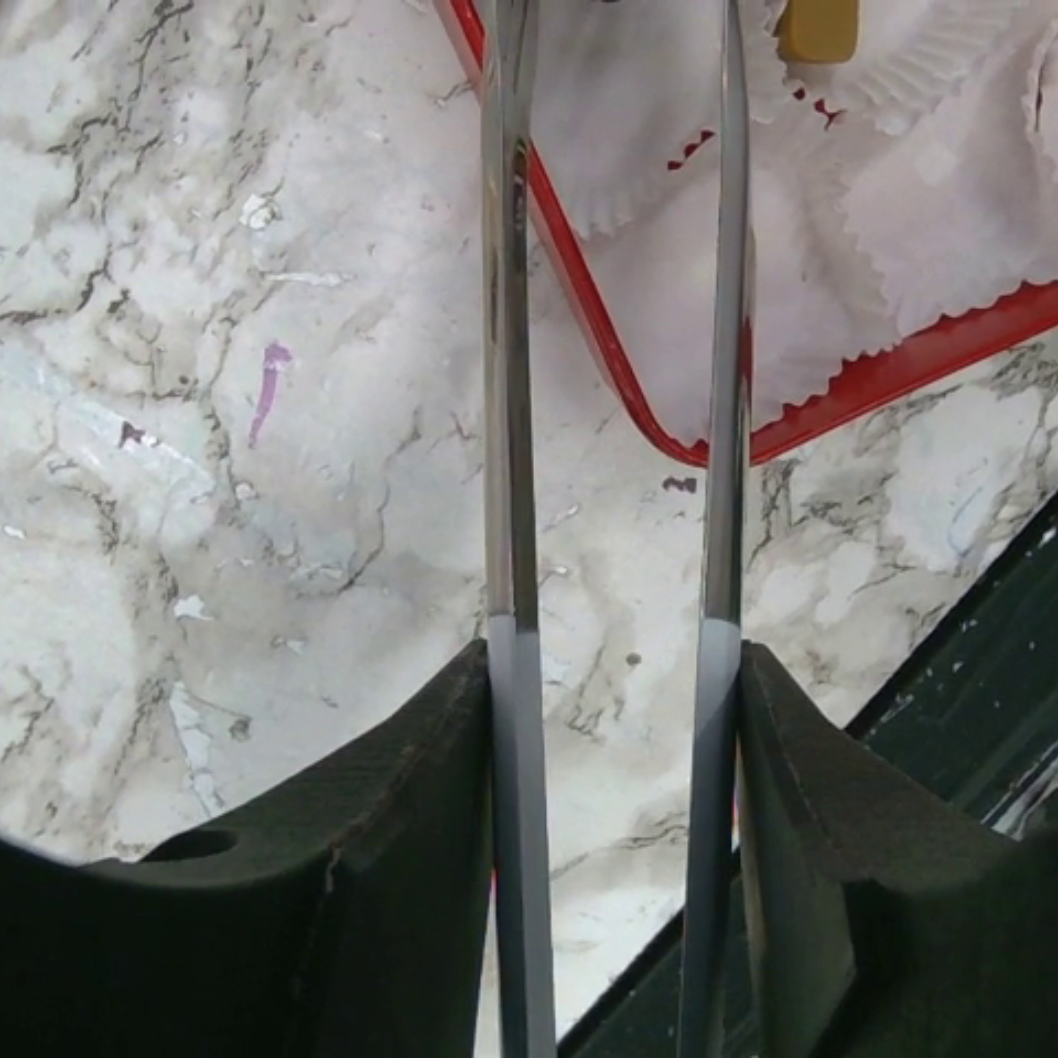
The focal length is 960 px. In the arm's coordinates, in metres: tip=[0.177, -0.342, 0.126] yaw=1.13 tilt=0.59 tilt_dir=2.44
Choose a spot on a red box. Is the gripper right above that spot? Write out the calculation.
Red box: at (867, 380)
Where the gripper would land: (560, 486)
Offset right in the picture ≈ 0.068 m
Offset up in the picture ≈ 0.032 m
Picture right, in the arm's axes = (cos(yaw), sin(yaw)) = (cos(1.13), sin(1.13)) = (0.427, 0.904)
Picture up, in the arm's axes = (-sin(yaw), cos(yaw)) = (-0.904, 0.427)
Move = offset right × picture right + offset up × picture up = 0.068 × (0.427, 0.904) + 0.032 × (-0.904, 0.427) = (0.000, 0.075) m
Target = tip + move = (0.177, -0.342) + (0.000, 0.075) = (0.177, -0.267) m
Distance to move = √(0.000² + 0.075²) = 0.075 m
Lined up (within 0.02 m)? 0.075 ≥ 0.02, so no
